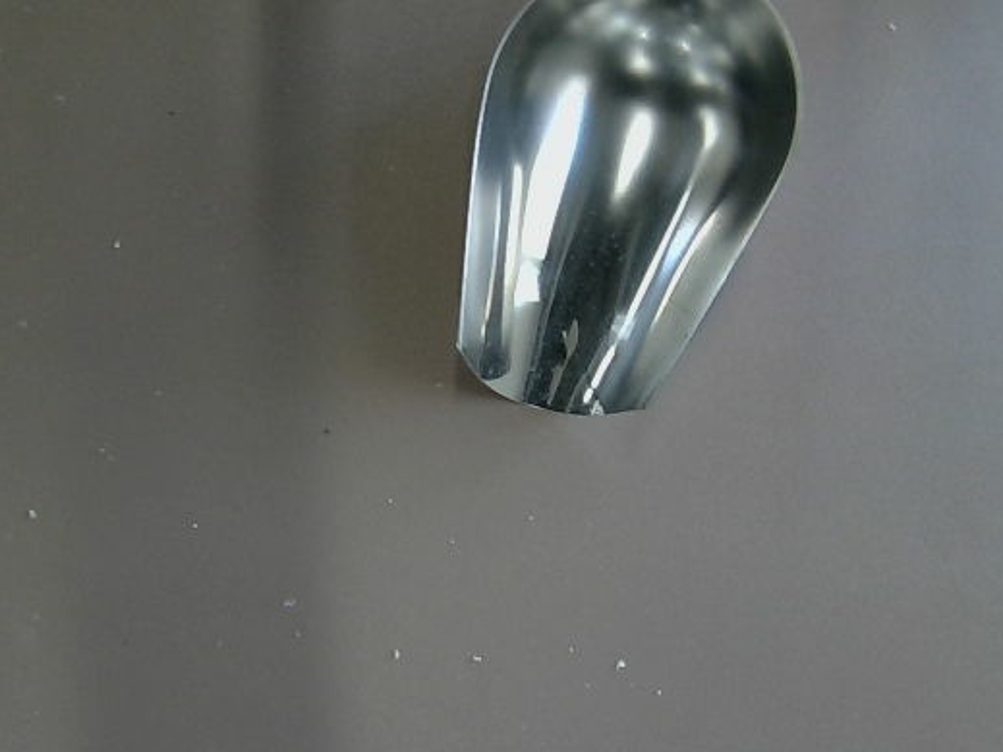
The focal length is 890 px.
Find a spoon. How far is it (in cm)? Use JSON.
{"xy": [642, 101], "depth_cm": 28.2}
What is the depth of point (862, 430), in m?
0.320
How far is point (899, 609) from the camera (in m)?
0.324
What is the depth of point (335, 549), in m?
0.317
